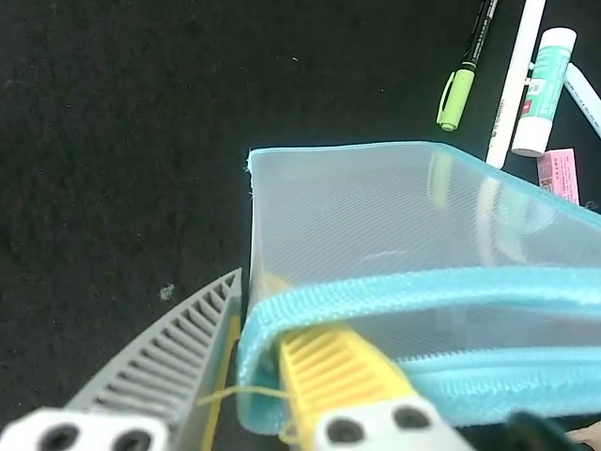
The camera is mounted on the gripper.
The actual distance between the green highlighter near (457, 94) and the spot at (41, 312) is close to three hundred seventy-three millimetres.
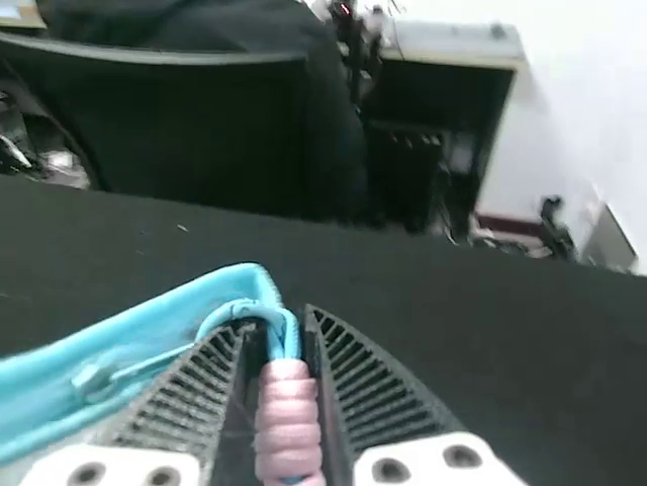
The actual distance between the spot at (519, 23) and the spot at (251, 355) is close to one thousand four hundred sixty-seven millimetres.
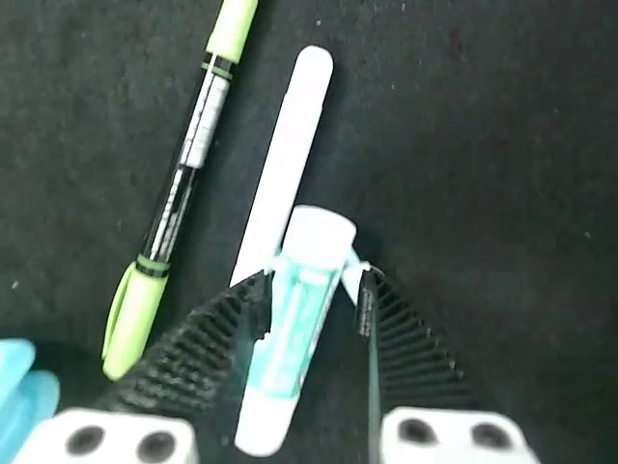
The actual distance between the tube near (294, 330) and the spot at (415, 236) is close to fifty-one millimetres.
